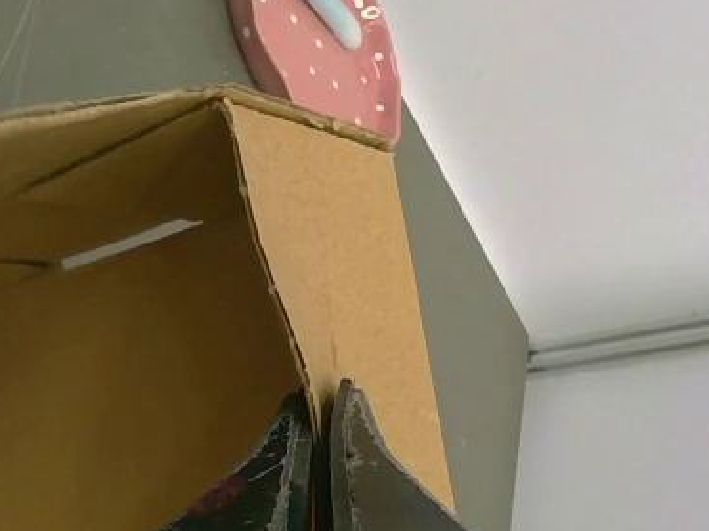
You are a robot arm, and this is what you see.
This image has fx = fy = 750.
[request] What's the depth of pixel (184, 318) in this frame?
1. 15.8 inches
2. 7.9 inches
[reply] 2
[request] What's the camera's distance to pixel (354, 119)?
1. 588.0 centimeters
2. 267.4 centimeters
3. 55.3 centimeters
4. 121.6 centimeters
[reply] 3
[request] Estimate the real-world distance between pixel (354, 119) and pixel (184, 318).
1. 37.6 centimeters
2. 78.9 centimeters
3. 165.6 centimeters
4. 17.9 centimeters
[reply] 1
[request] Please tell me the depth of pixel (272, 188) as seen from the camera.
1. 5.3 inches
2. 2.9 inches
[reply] 1
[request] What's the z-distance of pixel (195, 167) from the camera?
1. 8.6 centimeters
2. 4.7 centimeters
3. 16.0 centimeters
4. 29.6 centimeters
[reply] 3
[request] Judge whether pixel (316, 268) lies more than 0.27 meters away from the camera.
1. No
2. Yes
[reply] 1
